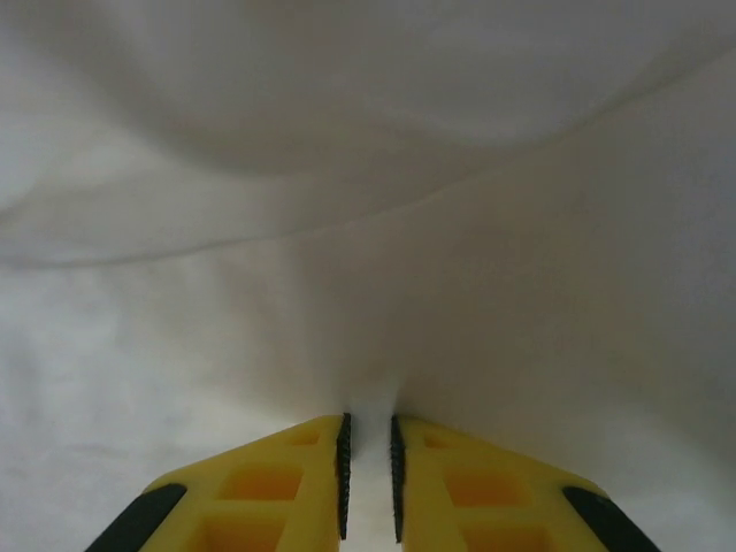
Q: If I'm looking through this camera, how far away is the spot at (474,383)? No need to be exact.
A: ~3 inches
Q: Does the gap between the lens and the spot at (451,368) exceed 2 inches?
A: Yes
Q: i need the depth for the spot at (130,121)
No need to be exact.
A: ~3 inches
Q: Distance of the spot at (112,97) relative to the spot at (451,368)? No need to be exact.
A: ~3 inches
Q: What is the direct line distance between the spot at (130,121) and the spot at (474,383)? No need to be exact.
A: ~3 inches
